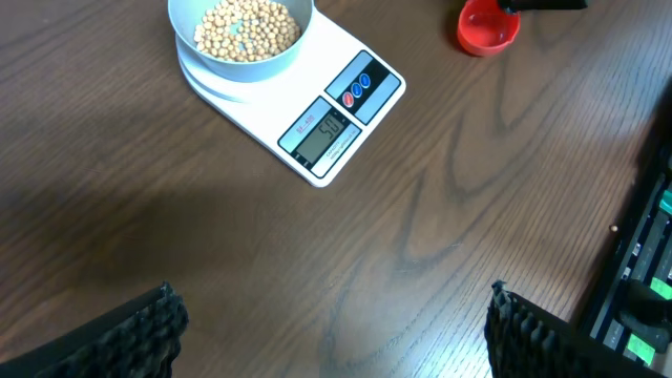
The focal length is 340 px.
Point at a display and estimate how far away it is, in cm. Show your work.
Pixel: (316, 143)
Endpoints: (303, 157), (336, 119)
Span in the image = √((336 - 303)² + (157 - 119)²) = 50 px
True span ≈ 5.2 cm
Distance from the camera = focal length · true span / span in the image = 340 · 5.2 / 50 = 35.4 cm
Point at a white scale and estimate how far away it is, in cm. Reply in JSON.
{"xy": [290, 109], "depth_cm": 33.1}
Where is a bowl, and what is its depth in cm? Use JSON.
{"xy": [255, 67], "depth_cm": 28.7}
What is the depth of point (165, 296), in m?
0.093
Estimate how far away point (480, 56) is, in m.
0.405
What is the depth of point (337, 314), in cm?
30.6
